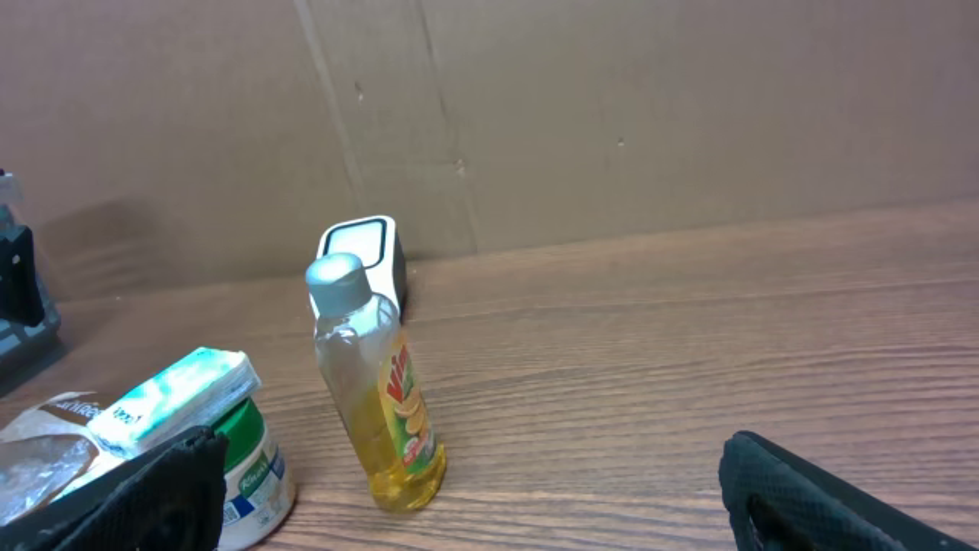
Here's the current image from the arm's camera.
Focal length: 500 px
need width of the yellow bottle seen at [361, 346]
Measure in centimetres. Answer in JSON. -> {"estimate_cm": 4.7}
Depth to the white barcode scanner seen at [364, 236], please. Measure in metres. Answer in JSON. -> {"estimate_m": 0.546}
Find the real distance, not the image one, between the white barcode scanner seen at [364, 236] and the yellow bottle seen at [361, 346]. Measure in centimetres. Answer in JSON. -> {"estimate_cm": 29.7}
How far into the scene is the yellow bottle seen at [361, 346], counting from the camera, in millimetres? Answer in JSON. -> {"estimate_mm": 268}
